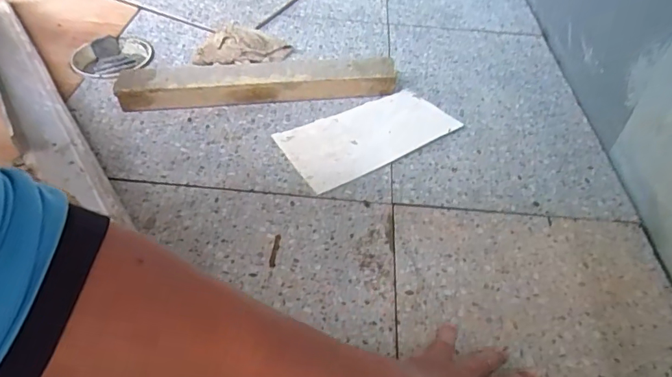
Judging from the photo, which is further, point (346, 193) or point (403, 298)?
point (346, 193)

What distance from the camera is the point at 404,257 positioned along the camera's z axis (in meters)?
0.535

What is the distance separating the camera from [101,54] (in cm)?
82.4

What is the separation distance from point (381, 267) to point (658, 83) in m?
0.435

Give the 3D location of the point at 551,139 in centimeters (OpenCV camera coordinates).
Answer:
(33.1, -7.5, 70.9)

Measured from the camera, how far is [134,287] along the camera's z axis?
237 millimetres

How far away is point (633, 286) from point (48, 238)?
1.875 ft

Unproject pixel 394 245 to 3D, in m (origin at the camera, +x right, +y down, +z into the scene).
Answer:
(0.069, 0.067, 0.545)

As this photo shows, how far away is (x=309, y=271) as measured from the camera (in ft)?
1.687

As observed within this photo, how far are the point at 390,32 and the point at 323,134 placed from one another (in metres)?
0.366

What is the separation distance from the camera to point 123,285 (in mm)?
236

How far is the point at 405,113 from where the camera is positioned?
70.8 cm

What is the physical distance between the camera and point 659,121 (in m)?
0.591

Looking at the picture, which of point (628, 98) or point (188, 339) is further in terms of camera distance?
point (628, 98)

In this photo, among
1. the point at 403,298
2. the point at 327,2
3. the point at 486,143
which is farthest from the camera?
the point at 327,2

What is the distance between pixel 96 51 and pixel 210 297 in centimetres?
72.6

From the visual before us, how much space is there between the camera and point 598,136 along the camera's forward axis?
0.728 m

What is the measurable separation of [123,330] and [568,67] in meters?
0.852

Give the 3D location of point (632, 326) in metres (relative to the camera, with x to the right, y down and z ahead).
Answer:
(0.315, 0.146, 0.490)

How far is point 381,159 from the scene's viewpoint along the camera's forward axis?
0.644 m

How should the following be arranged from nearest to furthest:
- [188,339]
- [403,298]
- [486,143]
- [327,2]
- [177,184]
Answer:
[188,339]
[403,298]
[177,184]
[486,143]
[327,2]

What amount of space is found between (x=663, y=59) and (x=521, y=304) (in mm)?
375

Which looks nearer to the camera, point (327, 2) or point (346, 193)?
point (346, 193)
